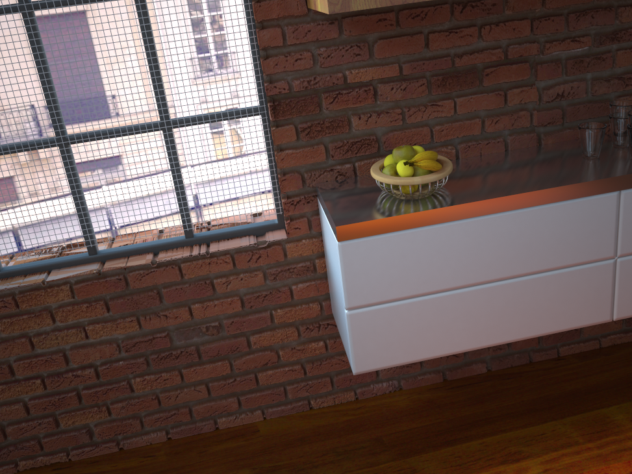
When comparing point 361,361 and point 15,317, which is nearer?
point 361,361

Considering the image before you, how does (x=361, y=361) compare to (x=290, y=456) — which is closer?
(x=361, y=361)

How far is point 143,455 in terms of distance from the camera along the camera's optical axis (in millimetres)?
2078

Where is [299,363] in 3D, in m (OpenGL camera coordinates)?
(-0.06, -0.44, -2.09)

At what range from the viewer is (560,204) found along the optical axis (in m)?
1.58

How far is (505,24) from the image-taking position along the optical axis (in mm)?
1687

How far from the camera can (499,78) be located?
1752mm

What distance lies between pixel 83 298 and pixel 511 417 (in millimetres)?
1469

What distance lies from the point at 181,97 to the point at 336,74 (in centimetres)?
377

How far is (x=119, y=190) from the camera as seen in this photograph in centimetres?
527

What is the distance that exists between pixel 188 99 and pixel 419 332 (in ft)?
13.3

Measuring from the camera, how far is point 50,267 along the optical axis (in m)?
1.87

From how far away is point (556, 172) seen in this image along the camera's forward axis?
1.65 metres

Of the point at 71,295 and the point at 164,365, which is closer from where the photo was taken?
the point at 71,295

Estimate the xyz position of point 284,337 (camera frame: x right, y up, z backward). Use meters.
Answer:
(-0.11, -0.34, -2.03)

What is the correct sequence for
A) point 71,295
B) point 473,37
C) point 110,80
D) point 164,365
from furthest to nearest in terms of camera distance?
point 110,80
point 164,365
point 71,295
point 473,37

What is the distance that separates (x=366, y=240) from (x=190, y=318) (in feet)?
2.40

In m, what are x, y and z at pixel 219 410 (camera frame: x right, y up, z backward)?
(-0.34, -0.61, -2.11)

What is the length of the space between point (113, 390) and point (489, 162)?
1.46 metres

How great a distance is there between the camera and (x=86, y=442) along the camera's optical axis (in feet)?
6.80

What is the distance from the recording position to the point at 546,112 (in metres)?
1.83

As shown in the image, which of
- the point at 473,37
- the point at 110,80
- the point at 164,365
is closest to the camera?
the point at 473,37

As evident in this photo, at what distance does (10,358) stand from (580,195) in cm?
182
